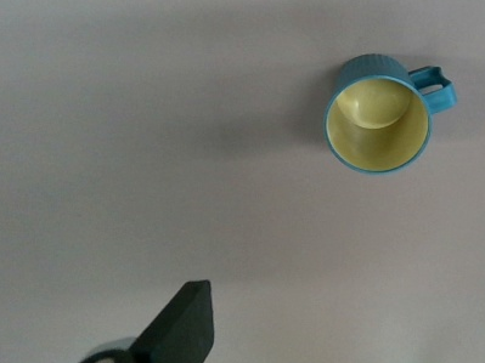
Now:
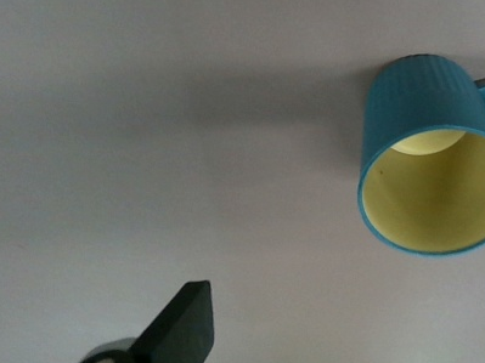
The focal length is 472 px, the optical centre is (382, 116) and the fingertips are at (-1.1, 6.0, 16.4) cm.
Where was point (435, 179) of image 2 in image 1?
[384, 138]
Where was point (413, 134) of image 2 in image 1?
[359, 85]
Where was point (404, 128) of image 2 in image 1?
[352, 78]
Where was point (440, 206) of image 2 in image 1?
[383, 151]
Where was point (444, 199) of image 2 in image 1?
[387, 148]
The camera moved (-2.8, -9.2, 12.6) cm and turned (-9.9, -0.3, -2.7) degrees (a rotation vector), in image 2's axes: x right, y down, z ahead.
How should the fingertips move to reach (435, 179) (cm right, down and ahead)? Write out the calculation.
Same point in image 1: (384, 138)
Lens distortion: small
With the camera's turn undone = (384, 138) rotated by (9.9, 0.3, 2.7) degrees = (387, 56)
Parallax in y = 56 - 179 = -123 px
Pixels from centre = 56 - 116 = -60 px
Depth = (focal length * move down - pixels from centre * move ahead) / parallax = (472 * (-9.2) - (-60) * 12.6) / (-123) = (-4342.4 - (-756)) / (-123) = -3586.4 / (-123) = 29.2 cm
Right of the camera = (x - centre x) * depth / focal length = (435 - 382) * 29.2 / 472 = 3.3 cm
Down from the camera = (y - centre y) * depth / focal length = (179 - 116) * 29.2 / 472 = 3.9 cm
Offset = (right, down, depth) - fingertips = (3.3, 3.9, 29.2) - (-1.1, 6.0, 16.4) = (4.4, -2.1, 12.8) cm
If I closed now, would that point be between the fingertips? no
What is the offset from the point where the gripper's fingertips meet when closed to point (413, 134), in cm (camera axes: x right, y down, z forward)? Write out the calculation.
Same point in image 1: (359, 85)
Lens distortion: small
With the camera's turn undone = (359, 85) rotated by (9.9, 0.3, 2.7) degrees = (364, 0)
Parallax in y = 0 - 134 = -134 px
Pixels from centre = 0 - 116 = -116 px
Depth = (focal length * move down - pixels from centre * move ahead) / parallax = (472 * (-9.2) - (-116) * 12.6) / (-134) = (-4342.4 - (-1461.6)) / (-134) = -2880.8 / (-134) = 21.5 cm
Right of the camera = (x - centre x) * depth / focal length = (413 - 382) * 21.5 / 472 = 1.4 cm
Down from the camera = (y - centre y) * depth / focal length = (134 - 116) * 21.5 / 472 = 0.8 cm
Offset = (right, down, depth) - fingertips = (1.4, 0.8, 21.5) - (-1.1, 6.0, 16.4) = (2.5, -5.2, 5.1) cm
If I closed now, would that point be between the fingertips? no
